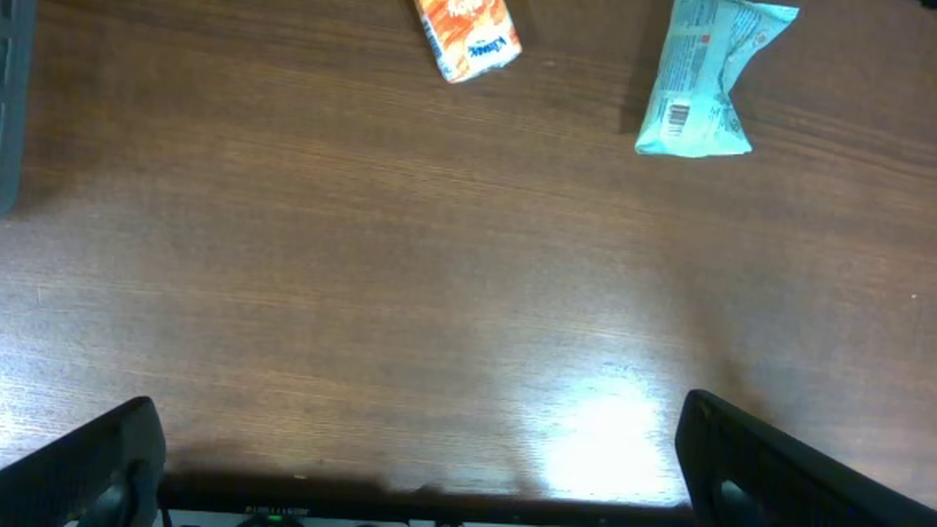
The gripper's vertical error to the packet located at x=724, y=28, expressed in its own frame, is 4.5 cm up.
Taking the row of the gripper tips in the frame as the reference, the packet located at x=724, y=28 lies above it.
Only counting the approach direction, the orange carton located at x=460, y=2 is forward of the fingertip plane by 30.4 cm.
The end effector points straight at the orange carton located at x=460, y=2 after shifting 2.4 cm to the right and 6.1 cm up.
